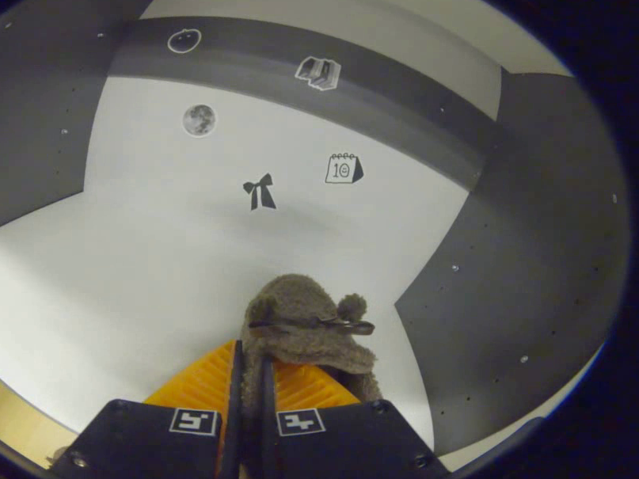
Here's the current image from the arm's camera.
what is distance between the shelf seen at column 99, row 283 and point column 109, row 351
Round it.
3 inches
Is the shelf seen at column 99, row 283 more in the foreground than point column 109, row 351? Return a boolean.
false
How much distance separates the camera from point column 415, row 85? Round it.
9 inches
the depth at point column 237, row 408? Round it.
3 inches
